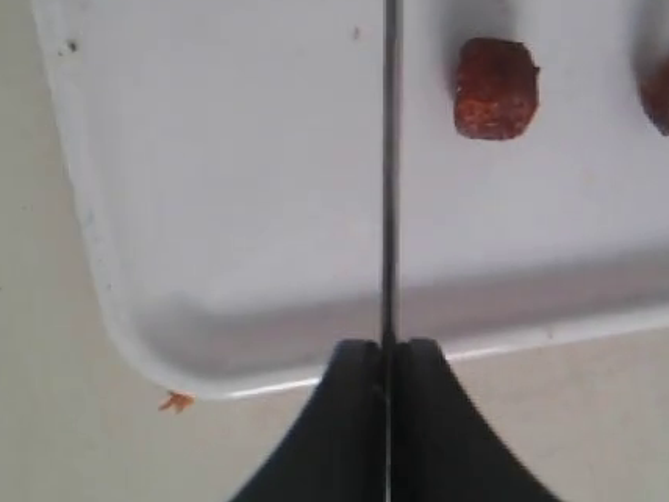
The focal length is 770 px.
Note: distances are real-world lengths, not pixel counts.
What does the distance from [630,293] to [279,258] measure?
0.321ft

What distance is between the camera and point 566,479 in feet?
0.762

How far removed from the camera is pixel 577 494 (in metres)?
0.234

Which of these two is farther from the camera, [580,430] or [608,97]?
[580,430]

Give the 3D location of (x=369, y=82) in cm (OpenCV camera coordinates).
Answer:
(0.9, -4.4, 19.8)

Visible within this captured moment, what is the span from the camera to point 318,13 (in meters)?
0.193

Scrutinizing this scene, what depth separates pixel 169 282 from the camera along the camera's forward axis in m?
0.211

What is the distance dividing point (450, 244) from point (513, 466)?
131 mm

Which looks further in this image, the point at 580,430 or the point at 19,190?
the point at 580,430

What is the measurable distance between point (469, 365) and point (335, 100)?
0.278 ft

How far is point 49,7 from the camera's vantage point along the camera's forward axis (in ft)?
0.619

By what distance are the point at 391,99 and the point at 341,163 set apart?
0.071 feet

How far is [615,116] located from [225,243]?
11.0 cm

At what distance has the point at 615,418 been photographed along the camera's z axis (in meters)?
0.228

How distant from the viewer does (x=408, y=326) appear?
0.701 feet

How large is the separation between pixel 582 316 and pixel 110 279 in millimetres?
127

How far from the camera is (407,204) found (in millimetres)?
208

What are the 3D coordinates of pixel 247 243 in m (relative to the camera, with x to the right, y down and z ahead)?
(-0.023, -0.002, 0.209)

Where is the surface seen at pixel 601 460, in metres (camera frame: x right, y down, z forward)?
(0.079, 0.062, 0.231)

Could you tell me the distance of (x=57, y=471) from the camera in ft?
0.743
